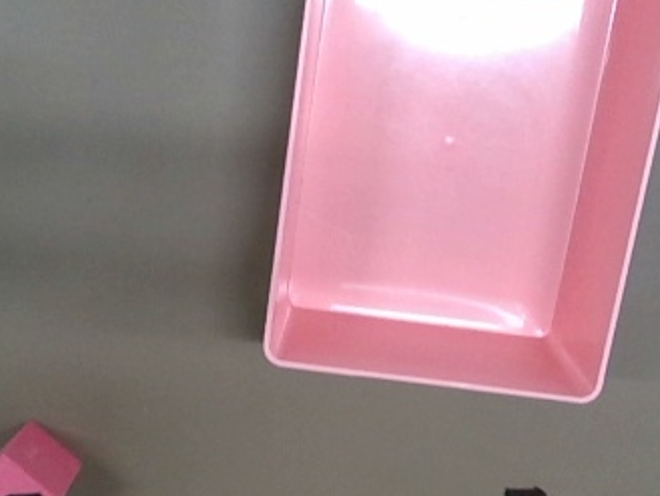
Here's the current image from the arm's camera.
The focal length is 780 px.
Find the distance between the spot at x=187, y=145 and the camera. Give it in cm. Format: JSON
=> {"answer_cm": 60.9}
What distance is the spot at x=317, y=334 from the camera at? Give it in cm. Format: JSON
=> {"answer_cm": 59.6}
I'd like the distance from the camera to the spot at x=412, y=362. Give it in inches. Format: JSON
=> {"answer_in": 22.5}
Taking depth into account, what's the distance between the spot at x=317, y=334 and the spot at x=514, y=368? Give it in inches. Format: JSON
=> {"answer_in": 5.9}
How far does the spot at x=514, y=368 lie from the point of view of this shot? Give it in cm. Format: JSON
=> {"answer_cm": 58.3}
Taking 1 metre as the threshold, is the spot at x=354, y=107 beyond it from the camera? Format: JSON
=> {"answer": false}
